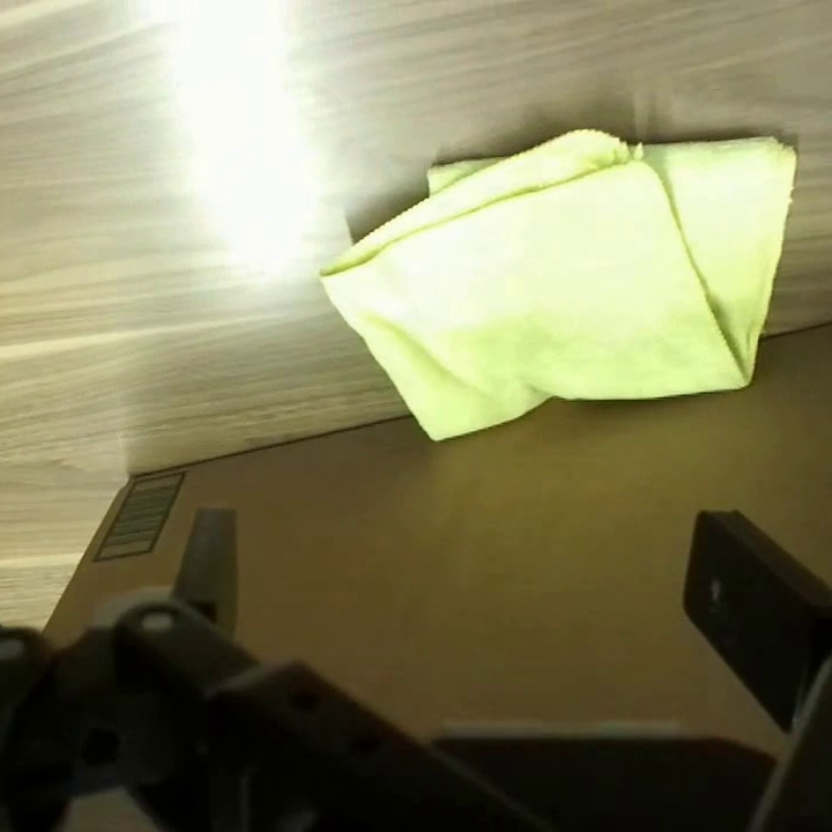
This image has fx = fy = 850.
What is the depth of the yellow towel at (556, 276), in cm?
39.0
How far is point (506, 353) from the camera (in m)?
0.432
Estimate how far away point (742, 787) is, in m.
0.088
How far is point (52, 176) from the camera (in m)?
0.450
